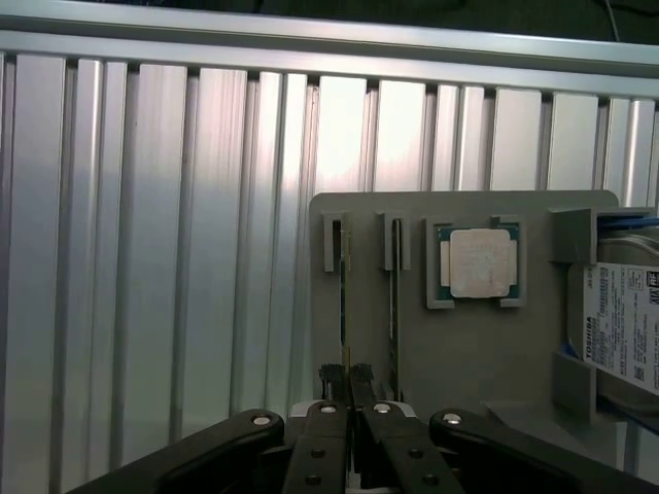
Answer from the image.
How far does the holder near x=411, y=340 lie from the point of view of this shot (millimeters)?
264
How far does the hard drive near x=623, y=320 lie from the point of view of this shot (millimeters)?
212
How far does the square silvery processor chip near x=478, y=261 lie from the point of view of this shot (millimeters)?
253
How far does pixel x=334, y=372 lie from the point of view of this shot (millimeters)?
147
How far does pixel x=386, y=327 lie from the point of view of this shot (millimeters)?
264
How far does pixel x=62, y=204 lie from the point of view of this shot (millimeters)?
271
